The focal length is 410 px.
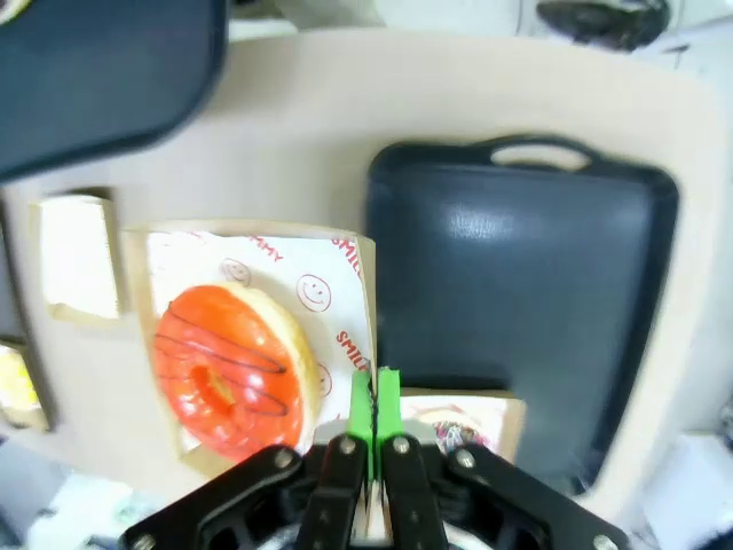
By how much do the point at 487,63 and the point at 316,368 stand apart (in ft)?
0.936

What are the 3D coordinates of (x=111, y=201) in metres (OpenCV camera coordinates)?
(-0.271, -0.088, 0.376)

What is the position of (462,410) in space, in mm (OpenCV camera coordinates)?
(89, 119, 373)

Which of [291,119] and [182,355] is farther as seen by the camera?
[291,119]

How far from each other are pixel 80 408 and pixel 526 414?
0.591 meters

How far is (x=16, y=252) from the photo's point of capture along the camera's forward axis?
410 millimetres

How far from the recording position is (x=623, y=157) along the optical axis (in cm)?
31.5

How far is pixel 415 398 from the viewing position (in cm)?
37.1

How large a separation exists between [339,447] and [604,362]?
1.219 ft

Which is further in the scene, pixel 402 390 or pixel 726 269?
pixel 726 269

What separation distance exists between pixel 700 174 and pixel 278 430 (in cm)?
43.0

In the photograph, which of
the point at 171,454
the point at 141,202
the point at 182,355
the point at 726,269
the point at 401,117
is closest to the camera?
the point at 182,355

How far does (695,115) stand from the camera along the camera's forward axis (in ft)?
0.952

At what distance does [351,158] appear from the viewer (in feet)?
1.126

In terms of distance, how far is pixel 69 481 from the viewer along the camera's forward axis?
0.670m

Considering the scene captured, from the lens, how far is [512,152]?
0.320 m

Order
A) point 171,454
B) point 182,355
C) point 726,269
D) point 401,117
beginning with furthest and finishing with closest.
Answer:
point 726,269 → point 171,454 → point 401,117 → point 182,355

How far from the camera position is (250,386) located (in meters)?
0.164

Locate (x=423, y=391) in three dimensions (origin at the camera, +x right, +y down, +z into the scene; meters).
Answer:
(0.053, 0.102, 0.386)

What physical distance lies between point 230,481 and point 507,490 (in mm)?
67

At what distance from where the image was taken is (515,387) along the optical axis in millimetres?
394

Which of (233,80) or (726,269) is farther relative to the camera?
(726,269)

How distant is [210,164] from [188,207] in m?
0.049
